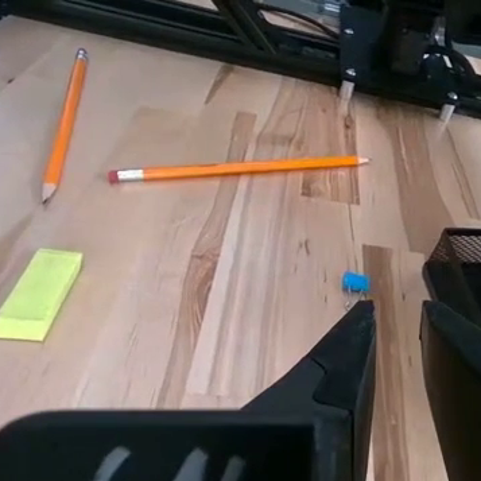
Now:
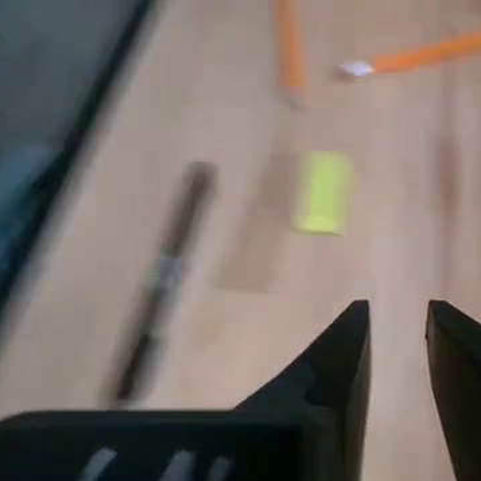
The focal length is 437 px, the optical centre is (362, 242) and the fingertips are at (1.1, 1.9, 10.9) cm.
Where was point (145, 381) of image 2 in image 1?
out of view
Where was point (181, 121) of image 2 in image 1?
out of view
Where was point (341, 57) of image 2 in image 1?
[116, 162]
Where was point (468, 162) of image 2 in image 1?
[225, 273]
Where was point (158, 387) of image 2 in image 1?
out of view
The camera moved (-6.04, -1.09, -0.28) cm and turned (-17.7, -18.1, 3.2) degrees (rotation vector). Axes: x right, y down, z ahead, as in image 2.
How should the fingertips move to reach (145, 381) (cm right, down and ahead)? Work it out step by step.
In image 1: out of view, so can't triangulate
Estimated depth ≈ 20.4 cm
Right of the camera = (x - centre x) · depth / focal length = (145 - 362) · 20.4 / 437 = -10.1 cm
Down from the camera = (y - centre y) · depth / focal length = (381 - 242) · 20.4 / 437 = 6.5 cm
Offset = (right, down, depth) - fingertips = (-10.1, 6.5, 20.4) - (1.1, 1.9, 10.9) = (-11.2, 4.6, 9.5) cm
Would the fingertips close on that exact spot? no
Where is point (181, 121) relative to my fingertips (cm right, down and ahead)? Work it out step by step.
In image 1: out of view, so can't triangulate
Estimated depth ≈ 27.4 cm
Right of the camera = (x - centre x) · depth / focal length = (181 - 362) · 27.4 / 437 = -11.3 cm
Down from the camera = (y - centre y) · depth / focal length = (121 - 242) · 27.4 / 437 = -7.6 cm
Offset = (right, down, depth) - fingertips = (-11.3, -7.6, 27.4) - (1.1, 1.9, 10.9) = (-12.4, -9.5, 16.5) cm
Would the fingertips close on that exact spot? no
